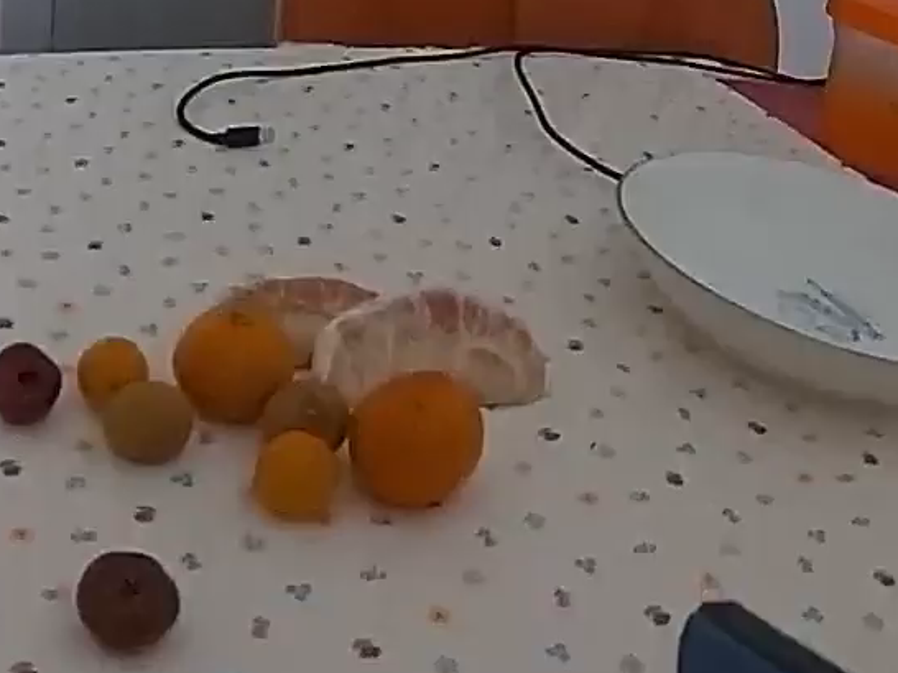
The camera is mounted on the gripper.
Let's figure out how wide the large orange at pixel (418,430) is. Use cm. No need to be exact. 4 cm
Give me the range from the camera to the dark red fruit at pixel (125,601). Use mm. 303 mm
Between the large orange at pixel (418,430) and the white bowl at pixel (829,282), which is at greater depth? the white bowl
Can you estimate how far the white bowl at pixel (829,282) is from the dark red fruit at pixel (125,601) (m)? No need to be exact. 0.40 m
